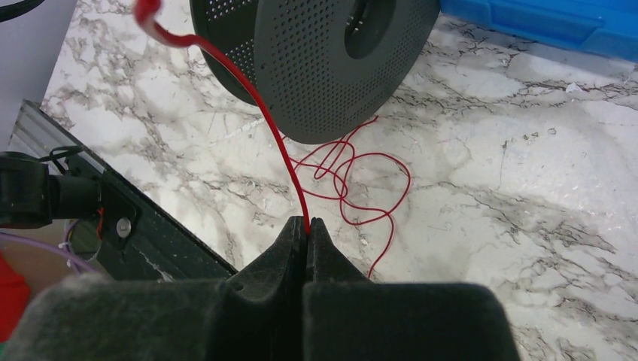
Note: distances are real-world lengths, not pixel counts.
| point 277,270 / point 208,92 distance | 0.39 metres |
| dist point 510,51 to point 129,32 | 0.52 metres |
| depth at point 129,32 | 0.50 metres |
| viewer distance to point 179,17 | 0.45 metres |
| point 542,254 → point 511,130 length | 0.11 metres |
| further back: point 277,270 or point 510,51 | point 510,51 |
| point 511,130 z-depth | 0.28 metres |
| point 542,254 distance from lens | 0.26 metres |
